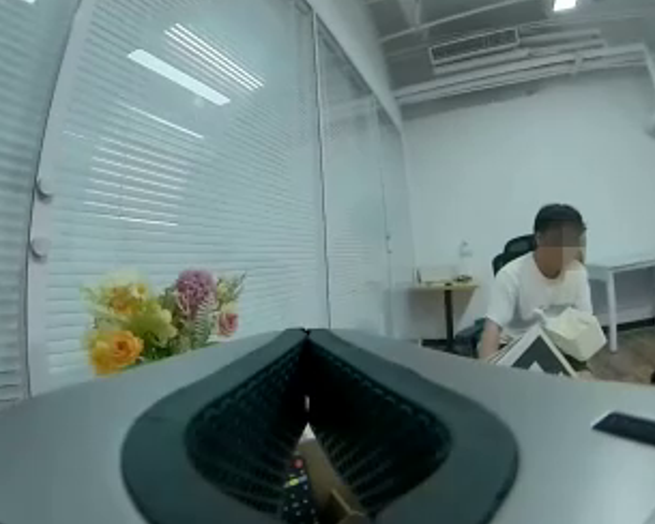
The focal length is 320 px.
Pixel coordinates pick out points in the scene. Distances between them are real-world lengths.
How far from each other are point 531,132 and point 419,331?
2.359 meters

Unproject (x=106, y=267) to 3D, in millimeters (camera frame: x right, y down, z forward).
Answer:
(-403, 28, 531)

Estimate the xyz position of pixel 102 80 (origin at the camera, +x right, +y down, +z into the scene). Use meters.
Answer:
(-0.440, -0.330, 0.471)

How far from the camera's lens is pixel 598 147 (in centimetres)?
265.9

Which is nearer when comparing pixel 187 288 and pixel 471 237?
pixel 187 288

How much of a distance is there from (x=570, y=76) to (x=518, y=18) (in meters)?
0.872

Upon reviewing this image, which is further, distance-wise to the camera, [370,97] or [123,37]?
[370,97]

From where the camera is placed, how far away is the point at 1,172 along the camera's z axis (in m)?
0.345

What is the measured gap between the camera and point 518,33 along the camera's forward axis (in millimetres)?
2345

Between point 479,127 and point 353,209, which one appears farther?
point 479,127

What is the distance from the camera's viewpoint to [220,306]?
1.517 feet

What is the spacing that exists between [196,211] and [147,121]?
0.799 ft

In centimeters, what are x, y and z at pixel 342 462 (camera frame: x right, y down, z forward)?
(0.5, 6.5, 10.2)

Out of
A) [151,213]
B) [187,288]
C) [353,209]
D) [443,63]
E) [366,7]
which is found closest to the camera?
[187,288]

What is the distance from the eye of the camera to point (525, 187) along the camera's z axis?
297.4cm

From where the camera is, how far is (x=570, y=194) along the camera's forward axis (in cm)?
281.4

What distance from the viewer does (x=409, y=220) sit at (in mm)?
3247

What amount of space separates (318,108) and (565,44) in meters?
2.891

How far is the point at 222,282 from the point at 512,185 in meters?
3.317

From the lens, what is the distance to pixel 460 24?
2.549 meters

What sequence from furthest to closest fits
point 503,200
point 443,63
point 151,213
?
point 503,200 > point 443,63 > point 151,213

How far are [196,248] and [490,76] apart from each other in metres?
3.234

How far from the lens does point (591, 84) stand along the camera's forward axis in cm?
259.5
